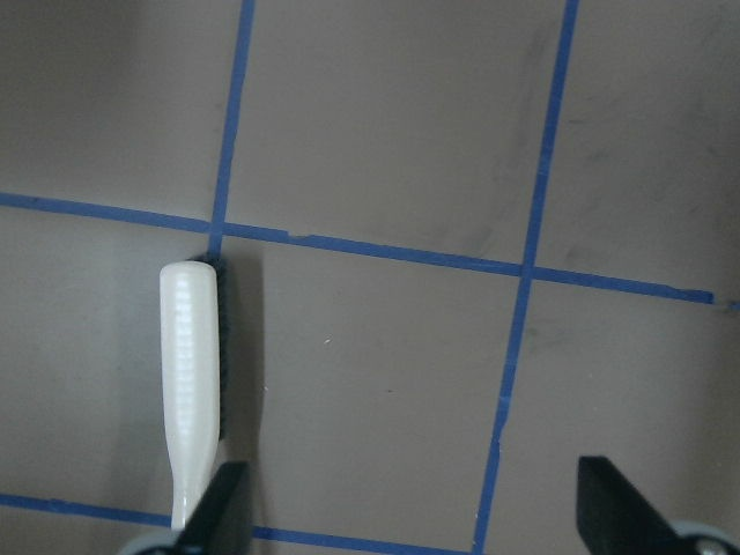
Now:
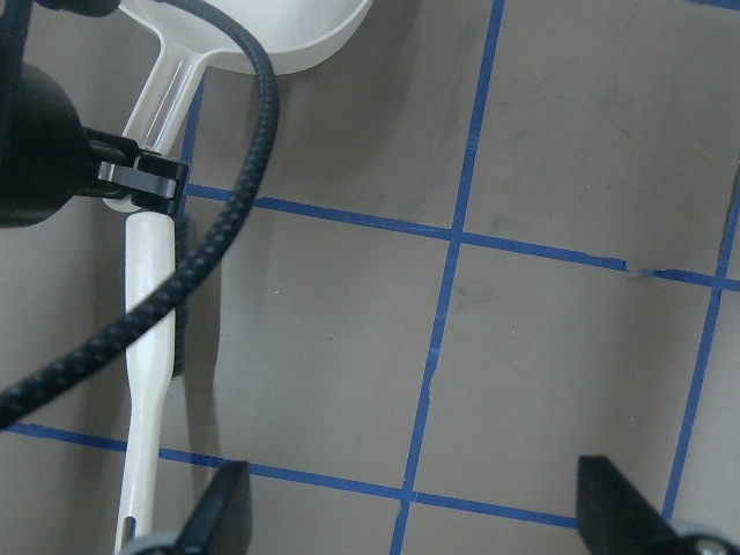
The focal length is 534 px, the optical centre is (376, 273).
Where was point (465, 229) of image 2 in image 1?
[536, 263]
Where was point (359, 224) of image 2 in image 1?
[418, 262]
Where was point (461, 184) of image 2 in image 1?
[532, 214]
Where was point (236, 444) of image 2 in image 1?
[287, 512]
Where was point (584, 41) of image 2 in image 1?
[665, 50]
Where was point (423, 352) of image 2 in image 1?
[493, 401]
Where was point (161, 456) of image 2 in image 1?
hidden
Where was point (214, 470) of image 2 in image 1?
[262, 540]
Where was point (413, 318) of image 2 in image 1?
[481, 364]
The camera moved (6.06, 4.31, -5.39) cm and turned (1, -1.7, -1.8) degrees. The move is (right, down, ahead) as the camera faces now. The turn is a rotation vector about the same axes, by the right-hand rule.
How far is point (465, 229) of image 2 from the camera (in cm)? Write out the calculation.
In image 1: (536, 263)
Lens distortion: small
With the camera's turn undone = (536, 263) rotated by (-1, 1.7, 1.8) degrees = (553, 278)
Shift in x = 553 − 465 = 88 px
Pixels from centre = 553 − 376 = 177 px
Depth = (focal length × move right − pixels from centre × move ahead) ÷ shift = (534 × 6.06 − 177 × (-5.39)) ÷ 88 = (3236.04 − (-954.03)) ÷ 88 = 4190.07 ÷ 88 = 47.6 cm
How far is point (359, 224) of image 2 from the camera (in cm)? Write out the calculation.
In image 1: (418, 262)
Lens distortion: small
With the camera's turn undone = (418, 262) rotated by (-1, 1.7, 1.8) degrees = (434, 273)
Shift in x = 434 − 359 = 75 px
Pixels from centre = 434 − 376 = 58 px
Depth = (focal length × move right − pixels from centre × move ahead) ÷ shift = (534 × 6.06 − 58 × (-5.39)) ÷ 75 = (3236.04 − (-312.62)) ÷ 75 = 3548.66 ÷ 75 = 47.3 cm
